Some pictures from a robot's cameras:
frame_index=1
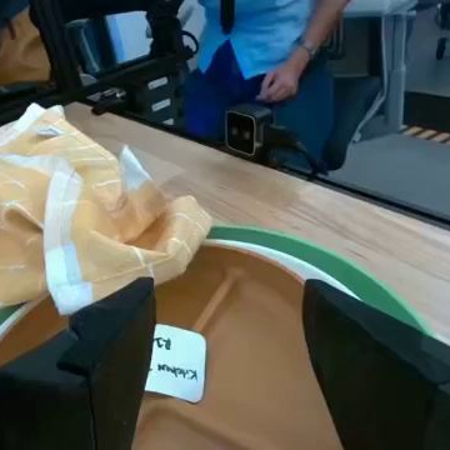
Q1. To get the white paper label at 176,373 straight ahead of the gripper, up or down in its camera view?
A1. down

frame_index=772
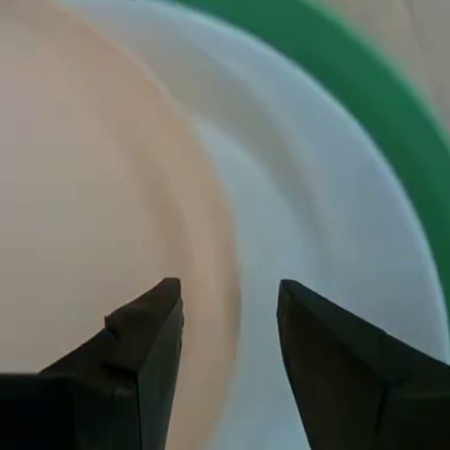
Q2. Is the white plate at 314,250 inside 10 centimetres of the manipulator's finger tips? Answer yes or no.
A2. Yes.

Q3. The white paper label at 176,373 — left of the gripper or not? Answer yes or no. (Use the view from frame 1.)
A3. Yes.

